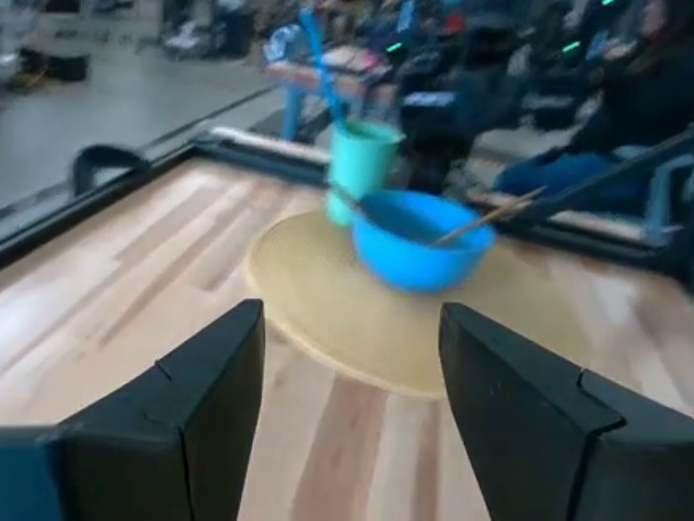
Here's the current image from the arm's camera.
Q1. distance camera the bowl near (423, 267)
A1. 54.9 centimeters.

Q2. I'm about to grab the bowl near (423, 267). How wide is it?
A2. 14.2 centimeters.

